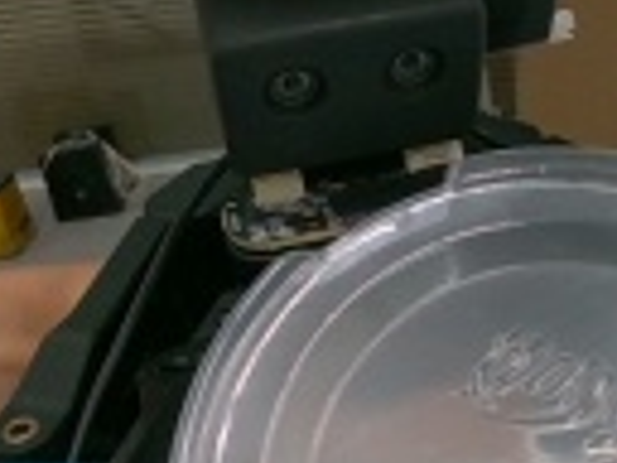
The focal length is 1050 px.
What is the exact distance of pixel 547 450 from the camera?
8.5 cm

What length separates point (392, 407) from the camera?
8.6 cm

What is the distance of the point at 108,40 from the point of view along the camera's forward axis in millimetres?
2189

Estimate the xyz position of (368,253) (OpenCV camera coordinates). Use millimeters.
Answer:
(5, 2, 87)

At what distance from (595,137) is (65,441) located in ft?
5.990

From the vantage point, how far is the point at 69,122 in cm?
225.3

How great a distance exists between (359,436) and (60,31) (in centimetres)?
218.9

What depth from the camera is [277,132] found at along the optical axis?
6.81 inches

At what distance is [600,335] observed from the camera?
86 mm

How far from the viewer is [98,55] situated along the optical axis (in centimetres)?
219.7

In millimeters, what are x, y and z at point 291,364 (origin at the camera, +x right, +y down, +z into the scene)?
(-1, 11, 85)

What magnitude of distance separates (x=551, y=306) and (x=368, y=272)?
0.051 ft

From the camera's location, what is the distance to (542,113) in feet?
6.051

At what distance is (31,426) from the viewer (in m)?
0.135

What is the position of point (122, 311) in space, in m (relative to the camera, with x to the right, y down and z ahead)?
(-0.029, 0.013, 0.171)

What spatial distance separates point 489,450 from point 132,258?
11.1cm
